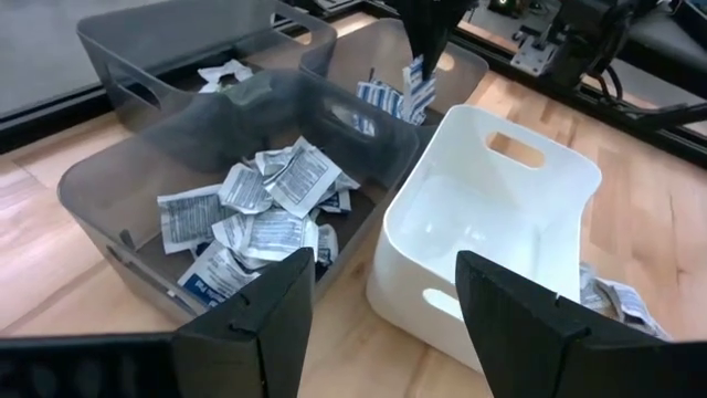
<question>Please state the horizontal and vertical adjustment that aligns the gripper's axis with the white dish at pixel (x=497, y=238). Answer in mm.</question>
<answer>right 129 mm; down 98 mm</answer>
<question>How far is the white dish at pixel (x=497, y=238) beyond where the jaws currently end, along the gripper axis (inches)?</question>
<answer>~8.9 in</answer>
